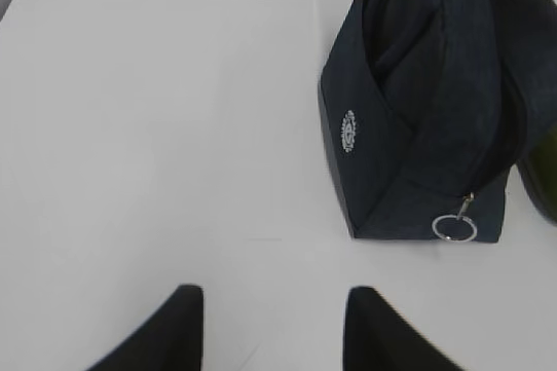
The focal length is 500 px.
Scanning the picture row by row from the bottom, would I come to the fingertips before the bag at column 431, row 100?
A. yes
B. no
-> A
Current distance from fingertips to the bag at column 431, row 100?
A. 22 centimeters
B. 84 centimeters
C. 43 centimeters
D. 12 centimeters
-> A
